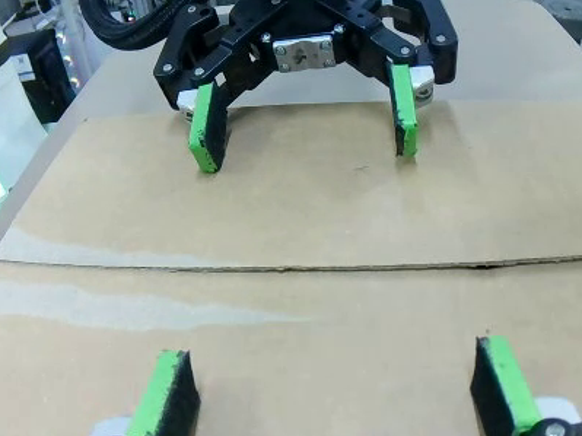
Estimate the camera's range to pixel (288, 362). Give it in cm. 16.5cm.
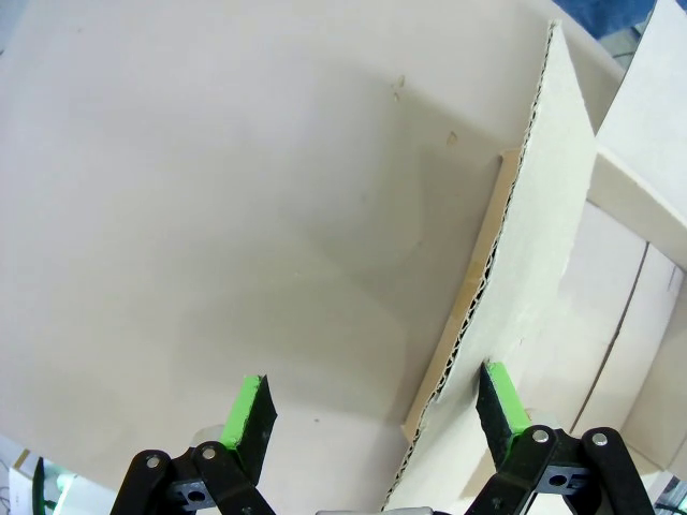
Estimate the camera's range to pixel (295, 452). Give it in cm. 31.0cm.
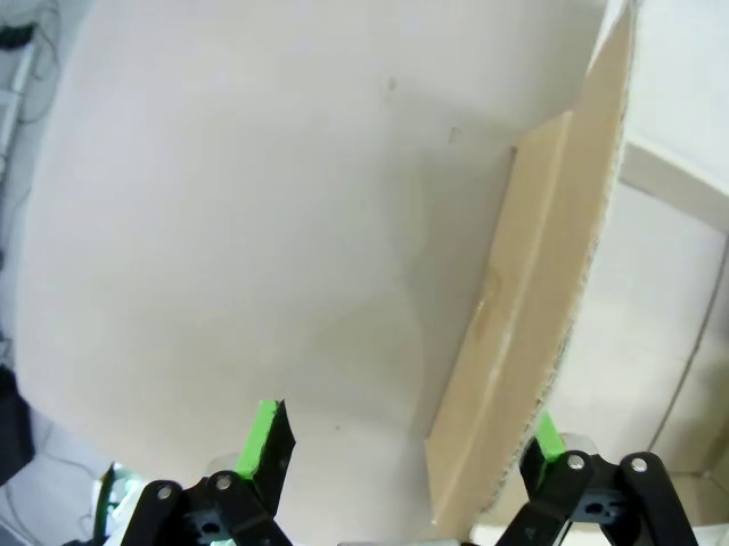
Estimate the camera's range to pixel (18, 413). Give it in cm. 119.1cm.
